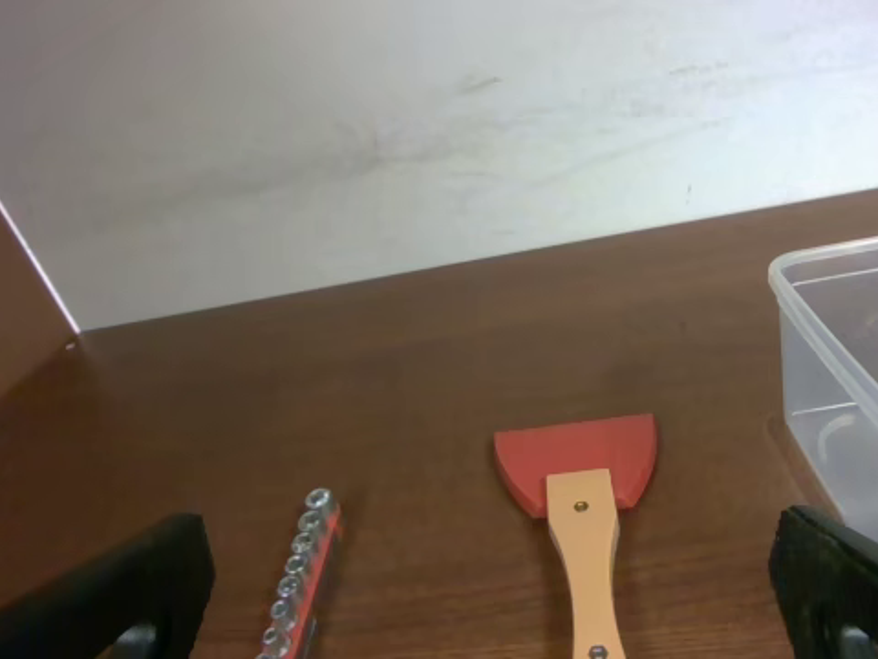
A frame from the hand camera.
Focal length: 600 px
Prompt: Does the end effector have to travel left to line up with the orange-bladed scraper?
Response: No

Prompt: How far ahead of your fingertips is the orange-bladed scraper, counting only the way the gripper faces in cm? No need to be exact.
Response: 19 cm

